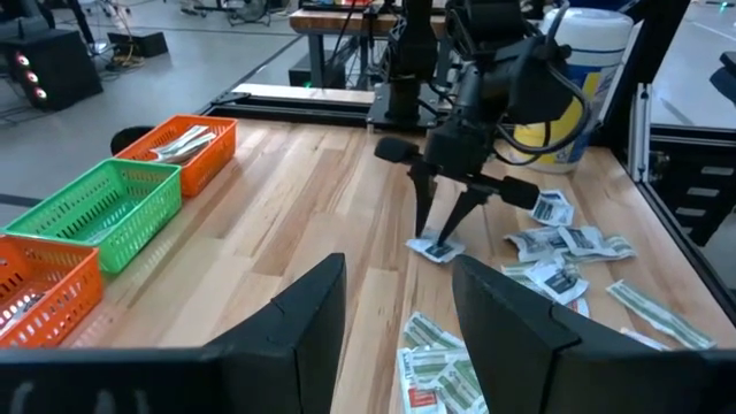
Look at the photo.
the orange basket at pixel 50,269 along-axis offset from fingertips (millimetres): 239
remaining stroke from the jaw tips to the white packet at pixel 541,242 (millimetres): 299
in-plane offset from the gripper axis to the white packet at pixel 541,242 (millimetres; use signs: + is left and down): -188, 128
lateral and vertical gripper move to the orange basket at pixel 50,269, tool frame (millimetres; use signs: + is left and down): 342, 133
